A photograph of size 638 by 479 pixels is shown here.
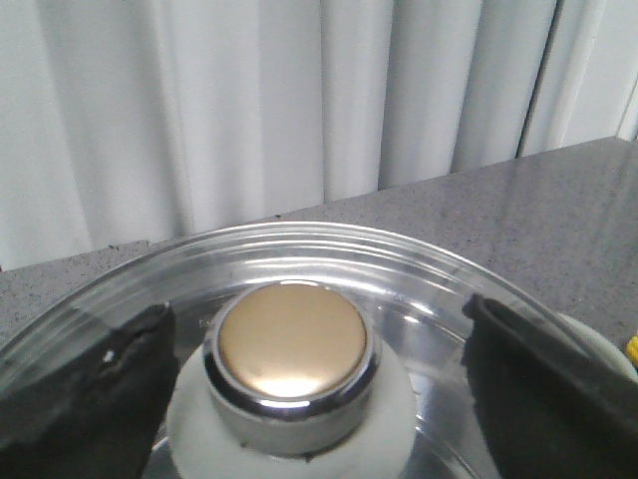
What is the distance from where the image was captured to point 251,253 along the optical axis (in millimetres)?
254

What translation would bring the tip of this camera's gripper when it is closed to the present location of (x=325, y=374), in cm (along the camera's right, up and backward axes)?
(0.2, -0.1, 0.7)

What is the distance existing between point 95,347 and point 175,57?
409 millimetres

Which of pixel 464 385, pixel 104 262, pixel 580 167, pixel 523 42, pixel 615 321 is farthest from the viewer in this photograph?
pixel 580 167

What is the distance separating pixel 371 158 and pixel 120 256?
293 millimetres

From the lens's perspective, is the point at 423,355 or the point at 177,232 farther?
the point at 177,232

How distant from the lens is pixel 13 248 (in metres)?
0.47

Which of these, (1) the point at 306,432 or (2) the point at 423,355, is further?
(2) the point at 423,355

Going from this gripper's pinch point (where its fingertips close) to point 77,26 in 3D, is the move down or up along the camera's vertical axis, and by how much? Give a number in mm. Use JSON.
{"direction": "up", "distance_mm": 188}

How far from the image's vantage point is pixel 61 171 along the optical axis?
0.45 metres

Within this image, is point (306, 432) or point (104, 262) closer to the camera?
point (306, 432)

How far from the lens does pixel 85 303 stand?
0.22m

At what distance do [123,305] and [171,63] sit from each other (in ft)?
0.96

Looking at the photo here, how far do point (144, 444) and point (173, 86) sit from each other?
0.42 meters

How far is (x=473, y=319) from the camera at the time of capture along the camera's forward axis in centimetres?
10.6

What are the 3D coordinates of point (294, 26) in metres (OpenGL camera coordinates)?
(-0.023, 0.179, -0.458)

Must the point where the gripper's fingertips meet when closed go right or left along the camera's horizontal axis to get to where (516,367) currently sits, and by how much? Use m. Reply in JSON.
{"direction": "right", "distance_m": 0.036}

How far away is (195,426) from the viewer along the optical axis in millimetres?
115

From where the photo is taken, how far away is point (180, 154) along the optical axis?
1.639 feet

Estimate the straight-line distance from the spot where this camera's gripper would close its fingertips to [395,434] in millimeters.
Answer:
27

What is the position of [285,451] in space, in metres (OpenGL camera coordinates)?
(-0.007, -0.051, -0.109)

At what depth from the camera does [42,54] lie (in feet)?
1.28

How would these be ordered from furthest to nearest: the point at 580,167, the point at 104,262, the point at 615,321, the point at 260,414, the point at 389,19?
the point at 580,167
the point at 389,19
the point at 104,262
the point at 615,321
the point at 260,414

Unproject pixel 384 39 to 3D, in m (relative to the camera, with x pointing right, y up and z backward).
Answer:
(0.068, 0.188, -0.517)

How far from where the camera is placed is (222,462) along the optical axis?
0.11 meters

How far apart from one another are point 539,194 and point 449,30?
231mm

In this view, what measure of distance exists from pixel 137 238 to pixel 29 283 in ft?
0.34
